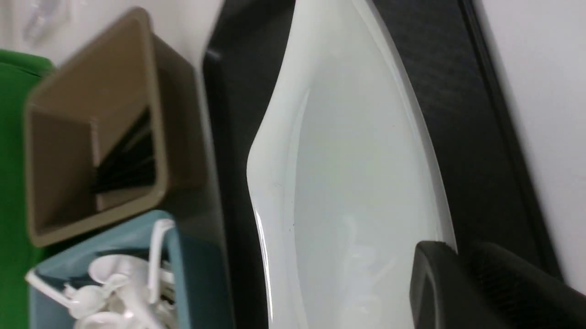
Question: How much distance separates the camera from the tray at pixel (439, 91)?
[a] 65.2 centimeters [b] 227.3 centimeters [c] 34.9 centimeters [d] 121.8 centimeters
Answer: c

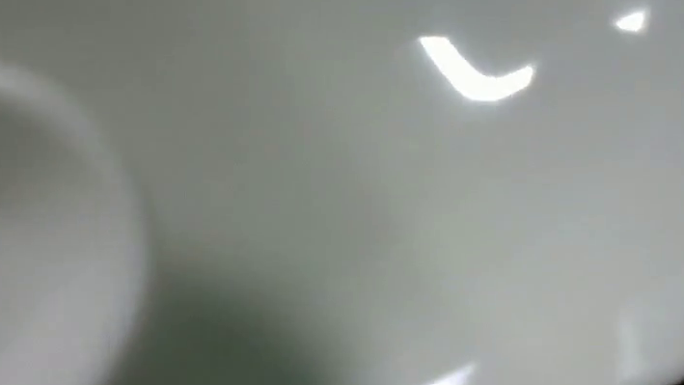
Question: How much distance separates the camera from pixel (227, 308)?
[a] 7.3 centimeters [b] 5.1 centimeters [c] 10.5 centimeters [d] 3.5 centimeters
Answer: c

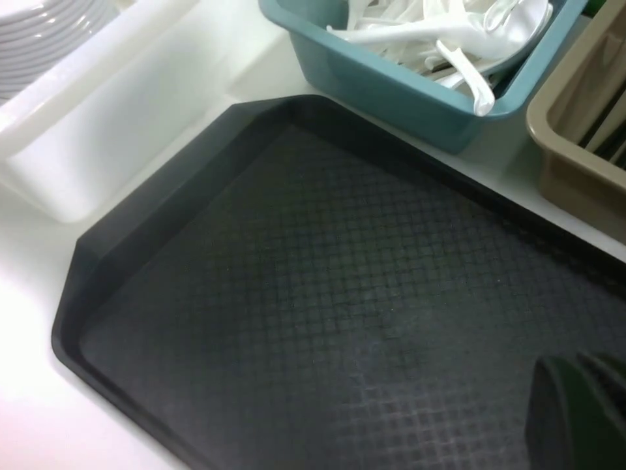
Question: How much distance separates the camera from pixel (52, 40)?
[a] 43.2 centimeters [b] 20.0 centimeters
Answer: a

